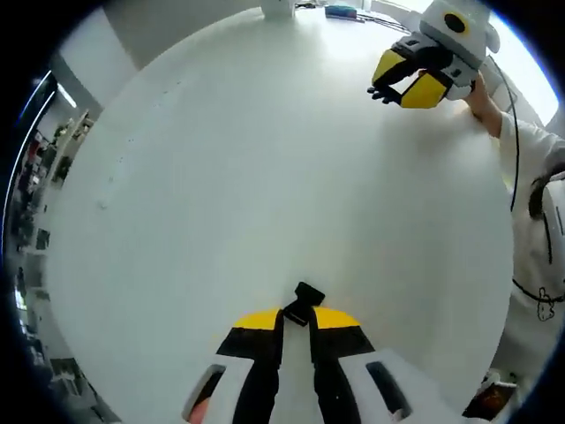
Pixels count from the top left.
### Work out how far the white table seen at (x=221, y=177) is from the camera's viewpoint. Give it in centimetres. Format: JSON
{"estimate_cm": 16.1}

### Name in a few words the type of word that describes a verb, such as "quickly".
An adverb

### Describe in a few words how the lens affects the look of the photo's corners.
Dark, rounded fisheye corners

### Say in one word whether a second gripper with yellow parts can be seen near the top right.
Yes

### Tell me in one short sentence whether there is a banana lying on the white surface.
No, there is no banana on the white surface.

